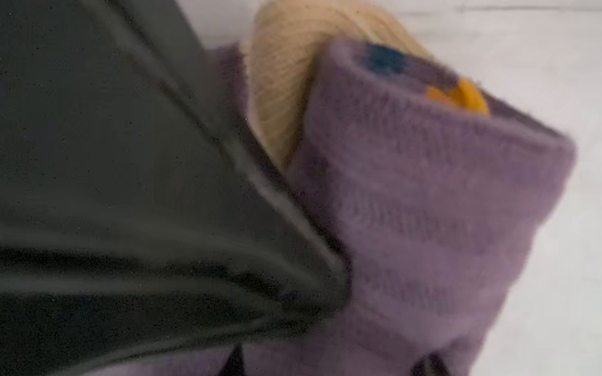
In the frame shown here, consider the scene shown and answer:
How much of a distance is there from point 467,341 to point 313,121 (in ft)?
0.152

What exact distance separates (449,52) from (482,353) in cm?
6.6

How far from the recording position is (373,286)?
7.6cm

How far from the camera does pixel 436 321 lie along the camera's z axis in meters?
0.076

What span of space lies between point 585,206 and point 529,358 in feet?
0.118

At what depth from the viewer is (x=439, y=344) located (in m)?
0.080

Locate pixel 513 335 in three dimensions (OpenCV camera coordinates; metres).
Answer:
(0.050, 0.031, 0.108)

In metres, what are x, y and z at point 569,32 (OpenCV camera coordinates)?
(0.063, -0.034, 0.096)

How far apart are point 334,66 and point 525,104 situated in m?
0.056

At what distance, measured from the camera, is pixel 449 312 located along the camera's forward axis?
76mm

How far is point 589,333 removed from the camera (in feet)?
0.357

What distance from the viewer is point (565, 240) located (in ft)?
0.343

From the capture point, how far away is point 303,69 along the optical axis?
78 millimetres

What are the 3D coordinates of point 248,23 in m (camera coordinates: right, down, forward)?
(-0.011, -0.034, 0.094)

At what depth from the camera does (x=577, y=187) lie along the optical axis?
10.2 centimetres

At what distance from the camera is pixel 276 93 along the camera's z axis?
79 millimetres
